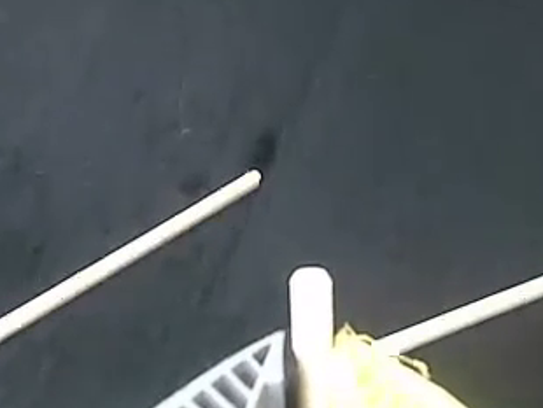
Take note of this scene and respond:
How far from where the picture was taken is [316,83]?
15.72 inches

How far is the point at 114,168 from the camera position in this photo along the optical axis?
1.216 feet

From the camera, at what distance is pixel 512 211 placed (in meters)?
0.386

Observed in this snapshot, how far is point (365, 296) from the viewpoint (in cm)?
36.1

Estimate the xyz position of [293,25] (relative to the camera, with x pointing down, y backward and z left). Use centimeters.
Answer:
(-9.1, -41.0, -1.1)

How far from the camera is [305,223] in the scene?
0.371 meters

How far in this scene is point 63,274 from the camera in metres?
0.351

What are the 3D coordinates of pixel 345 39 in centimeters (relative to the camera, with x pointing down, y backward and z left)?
(-8.5, -41.0, -3.8)

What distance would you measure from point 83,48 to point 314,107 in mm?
114

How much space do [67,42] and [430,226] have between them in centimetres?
19.4

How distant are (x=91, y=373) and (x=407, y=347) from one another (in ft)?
0.446

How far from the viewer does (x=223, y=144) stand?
15.01 inches

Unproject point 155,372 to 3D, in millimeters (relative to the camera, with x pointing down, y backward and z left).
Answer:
(71, -339, 49)

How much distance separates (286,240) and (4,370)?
0.130 meters

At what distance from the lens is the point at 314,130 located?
38.9cm

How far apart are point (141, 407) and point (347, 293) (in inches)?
4.01

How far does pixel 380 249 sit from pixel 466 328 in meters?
0.054

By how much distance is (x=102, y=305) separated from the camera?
1.140 feet
